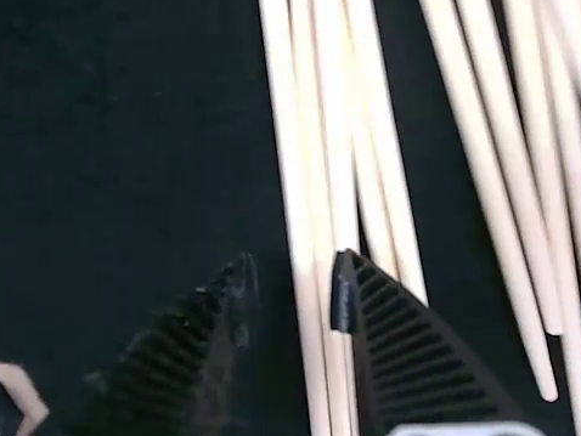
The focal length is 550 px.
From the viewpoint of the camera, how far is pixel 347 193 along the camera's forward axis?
13.0 cm

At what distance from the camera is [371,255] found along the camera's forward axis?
13.8 cm

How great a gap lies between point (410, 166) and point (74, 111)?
77 mm

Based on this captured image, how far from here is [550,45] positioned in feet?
0.401

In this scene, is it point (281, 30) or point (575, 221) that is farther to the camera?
point (575, 221)

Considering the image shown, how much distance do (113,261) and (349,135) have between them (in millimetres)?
63

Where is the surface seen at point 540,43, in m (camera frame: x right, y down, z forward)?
(0.056, -0.039, 0.122)

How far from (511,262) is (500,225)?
0.011 meters

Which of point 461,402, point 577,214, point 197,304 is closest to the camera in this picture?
point 461,402

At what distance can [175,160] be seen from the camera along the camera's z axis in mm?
125

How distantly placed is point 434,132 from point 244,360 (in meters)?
0.076

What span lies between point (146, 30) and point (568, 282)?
0.398ft

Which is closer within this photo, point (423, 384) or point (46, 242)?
point (423, 384)

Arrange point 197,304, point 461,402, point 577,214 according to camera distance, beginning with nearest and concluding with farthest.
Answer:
1. point 461,402
2. point 197,304
3. point 577,214

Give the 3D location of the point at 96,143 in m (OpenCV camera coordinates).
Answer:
(-0.043, -0.016, 0.122)

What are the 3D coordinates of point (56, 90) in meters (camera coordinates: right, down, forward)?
(-0.049, -0.027, 0.117)

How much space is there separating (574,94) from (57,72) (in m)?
0.115

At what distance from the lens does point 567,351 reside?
154mm

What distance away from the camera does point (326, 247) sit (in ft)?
0.445

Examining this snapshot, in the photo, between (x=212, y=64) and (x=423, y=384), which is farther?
(x=212, y=64)

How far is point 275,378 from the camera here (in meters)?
0.150

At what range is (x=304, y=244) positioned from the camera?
0.438ft

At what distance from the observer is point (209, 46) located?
117mm
